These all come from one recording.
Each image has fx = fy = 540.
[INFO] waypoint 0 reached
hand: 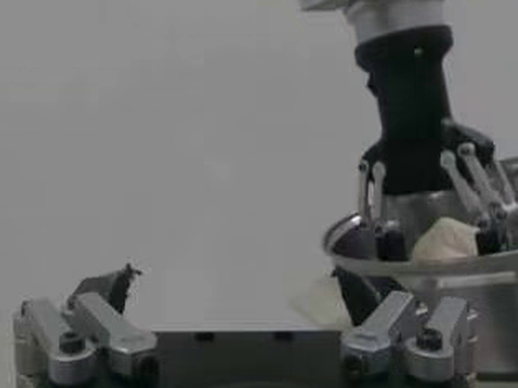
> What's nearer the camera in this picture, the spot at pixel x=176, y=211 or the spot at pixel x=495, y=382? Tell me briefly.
The spot at pixel x=495, y=382, I think.
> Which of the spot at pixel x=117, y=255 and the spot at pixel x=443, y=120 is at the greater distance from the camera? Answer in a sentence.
I think the spot at pixel x=117, y=255.
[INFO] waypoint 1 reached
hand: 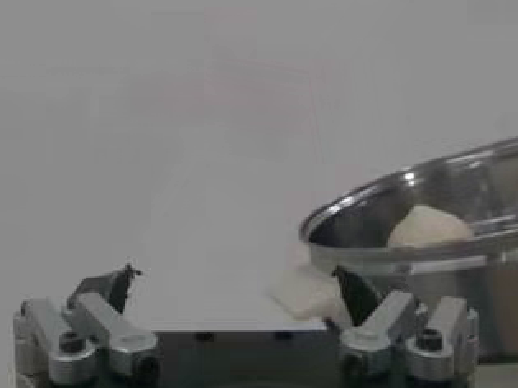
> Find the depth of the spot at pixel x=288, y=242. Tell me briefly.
Estimated at 729mm.
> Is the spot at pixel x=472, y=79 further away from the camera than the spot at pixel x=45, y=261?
yes
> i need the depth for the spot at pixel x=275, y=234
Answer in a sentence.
That's 723mm.
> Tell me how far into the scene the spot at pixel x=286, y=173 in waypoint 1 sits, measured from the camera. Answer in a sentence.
It's roughly 720mm from the lens.
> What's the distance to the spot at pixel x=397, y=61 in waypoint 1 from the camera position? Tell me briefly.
Estimated at 742mm.
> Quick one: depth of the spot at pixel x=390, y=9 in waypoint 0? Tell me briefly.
About 366mm from the camera.
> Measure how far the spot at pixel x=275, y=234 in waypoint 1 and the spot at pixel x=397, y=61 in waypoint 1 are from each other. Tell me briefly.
About 286mm.
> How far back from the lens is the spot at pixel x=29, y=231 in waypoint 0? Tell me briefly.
Depth: 652mm.
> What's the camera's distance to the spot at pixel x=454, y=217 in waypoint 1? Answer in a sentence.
That's 502mm.
